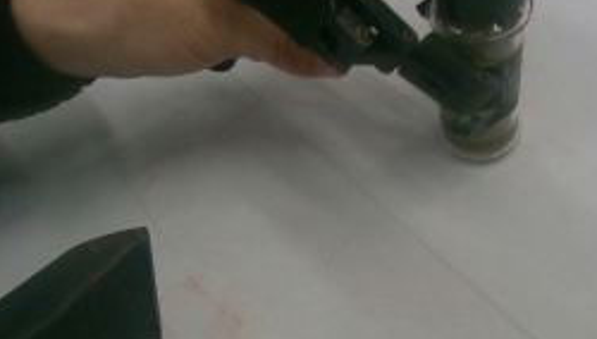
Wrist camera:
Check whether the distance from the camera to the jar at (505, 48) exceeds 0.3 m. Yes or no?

no

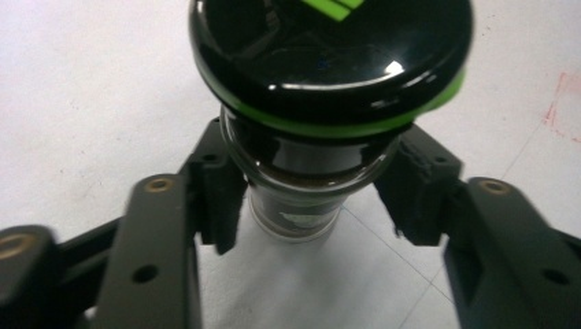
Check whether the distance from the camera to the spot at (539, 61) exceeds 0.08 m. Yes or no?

yes

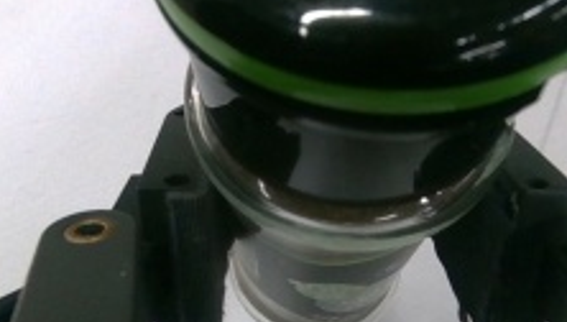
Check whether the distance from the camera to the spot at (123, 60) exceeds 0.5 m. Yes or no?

no

